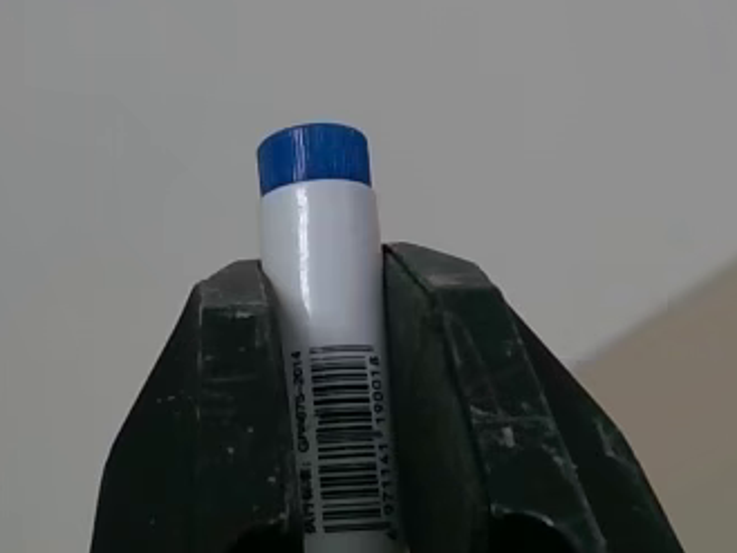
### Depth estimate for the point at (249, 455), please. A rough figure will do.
7 centimeters

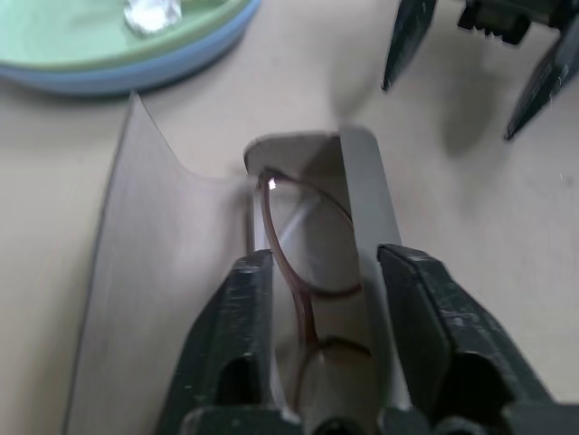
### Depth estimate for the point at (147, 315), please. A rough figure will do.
13 centimeters

